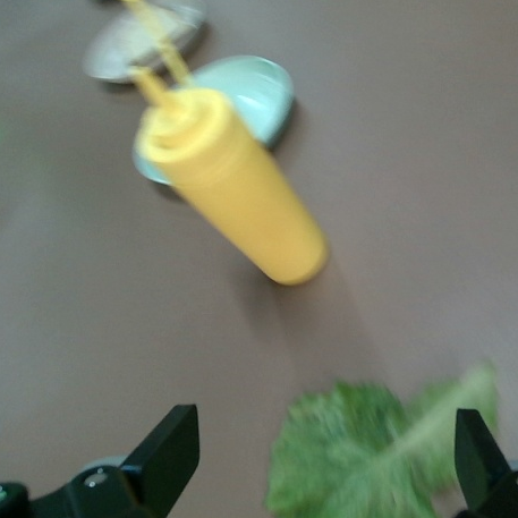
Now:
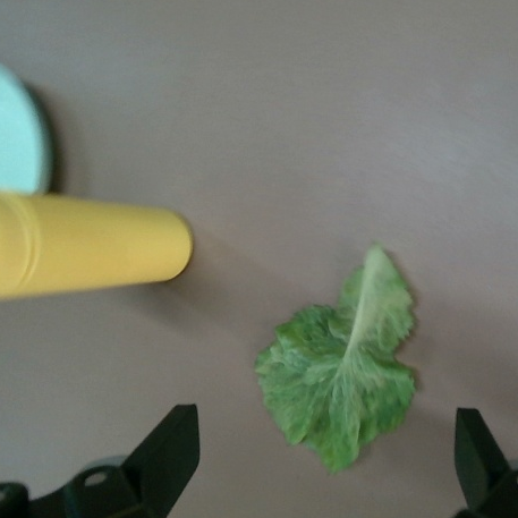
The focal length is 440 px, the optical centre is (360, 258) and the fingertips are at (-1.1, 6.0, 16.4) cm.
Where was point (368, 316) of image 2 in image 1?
[436, 431]
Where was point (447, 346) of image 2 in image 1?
out of view
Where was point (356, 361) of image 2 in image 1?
[392, 468]
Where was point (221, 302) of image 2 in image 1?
[306, 330]
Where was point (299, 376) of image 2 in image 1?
[324, 445]
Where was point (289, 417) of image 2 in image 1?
[284, 477]
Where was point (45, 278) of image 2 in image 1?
[217, 193]
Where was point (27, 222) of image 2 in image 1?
[241, 148]
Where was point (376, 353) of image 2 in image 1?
[417, 476]
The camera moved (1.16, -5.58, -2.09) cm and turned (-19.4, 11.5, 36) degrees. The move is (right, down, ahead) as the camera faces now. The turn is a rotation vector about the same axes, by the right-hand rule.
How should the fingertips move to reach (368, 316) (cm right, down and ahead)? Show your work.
Same point in image 1: (436, 431)
Lens distortion: small
Without the rotation = (436, 431) rotated by (19.4, -11.5, -36) degrees = (386, 236)
Shift in y = 236 - 316 = -80 px
Pixels from centre = 236 - 258 = -22 px
Depth = (focal length × move down - pixels from centre × move ahead) / shift = (440 × (-5.58) - (-22) × (-2.09)) / (-80) = (-2455.2 - 45.98) / (-80) = -2501.18 / (-80) = 31.3 cm
Right of the camera = (x - centre x) × depth / focal length = (368 - 360) × 31.3 / 440 = 0.6 cm
Down from the camera = (y - centre y) × depth / focal length = (316 - 258) × 31.3 / 440 = 4.1 cm
From the fingertips = (right, down, depth) - fingertips = (0.6, 4.1, 31.3) - (-1.1, 6.0, 16.4) = (1.7, -1.9, 14.9) cm
Between the fingers? no
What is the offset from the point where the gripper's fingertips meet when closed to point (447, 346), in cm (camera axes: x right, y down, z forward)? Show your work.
Same point in image 1: out of view, so can't triangulate
Depth ≈ 32.0 cm
Right of the camera = (x - centre x) × depth / focal length = (447 - 360) × 32.0 / 440 = 6.3 cm
Down from the camera = (y - centre y) × depth / focal length = (346 - 258) × 32.0 / 440 = 6.4 cm
From the fingertips = (right, down, depth) - fingertips = (6.3, 6.4, 32.0) - (-1.1, 6.0, 16.4) = (7.4, 0.4, 15.6) cm
Between the fingers? no
